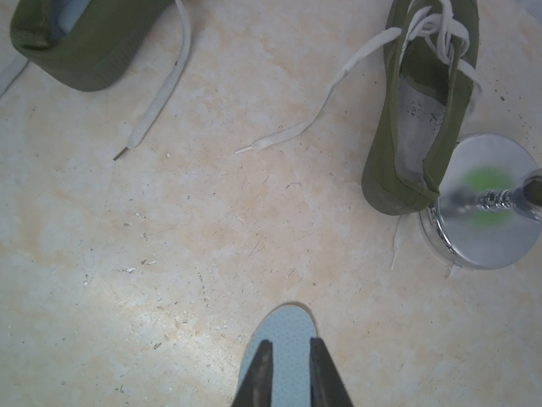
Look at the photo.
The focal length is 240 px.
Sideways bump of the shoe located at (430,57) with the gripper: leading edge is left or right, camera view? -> Right.
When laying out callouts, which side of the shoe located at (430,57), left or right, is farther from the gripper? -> Right.
